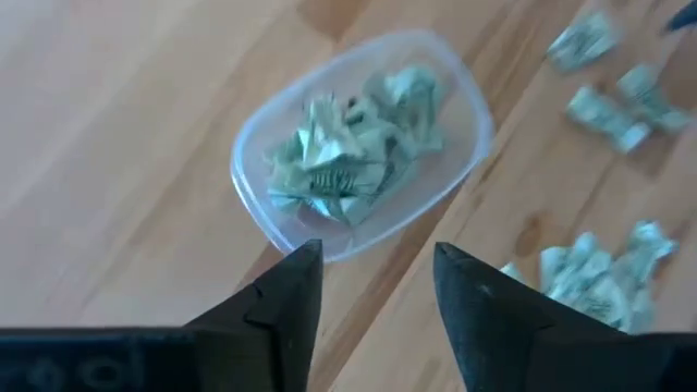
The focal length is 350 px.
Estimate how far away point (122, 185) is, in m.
0.217
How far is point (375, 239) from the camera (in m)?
0.241
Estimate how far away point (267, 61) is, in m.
0.236
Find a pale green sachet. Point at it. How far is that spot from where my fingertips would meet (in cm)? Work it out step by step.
Where the fingertips would meet: pixel (383, 261), depth ≈ 11.0 cm
Pale green sachet: pixel (637, 85), depth ≈ 28.0 cm
Forward = object depth − fingertip depth = 28.0 − 11.0 = 17.0 cm
Right of the fingertips ≈ 22.0 cm
Down from the fingertips ≈ -11.0 cm
Total distance = √(forward² + right² + down²) = √(17.0² + 22.0² + (-11.0)²) = 29.9 cm
